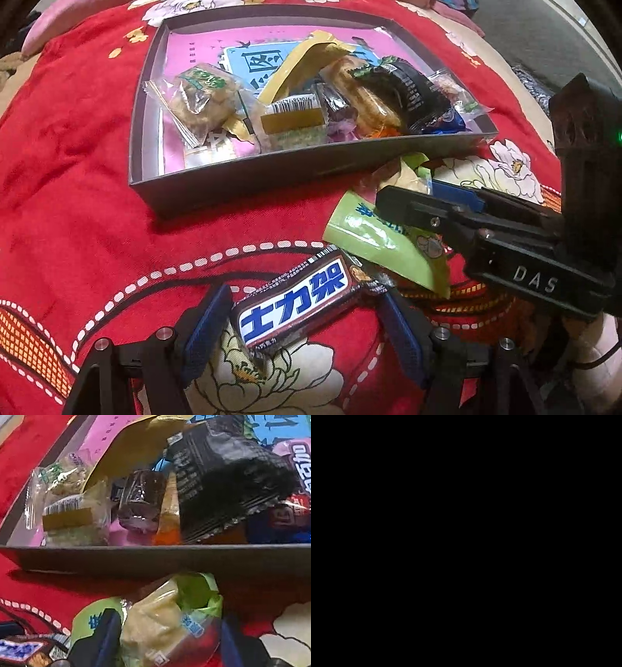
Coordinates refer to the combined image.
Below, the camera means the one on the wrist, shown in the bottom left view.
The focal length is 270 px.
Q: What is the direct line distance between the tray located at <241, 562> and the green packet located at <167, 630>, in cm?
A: 3.9 cm
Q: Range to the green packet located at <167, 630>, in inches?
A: 3.9 in
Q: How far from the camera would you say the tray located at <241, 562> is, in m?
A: 0.099 m
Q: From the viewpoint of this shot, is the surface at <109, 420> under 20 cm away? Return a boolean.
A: False
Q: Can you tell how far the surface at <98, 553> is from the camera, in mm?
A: 127 mm
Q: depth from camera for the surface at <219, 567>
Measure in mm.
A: 107 mm
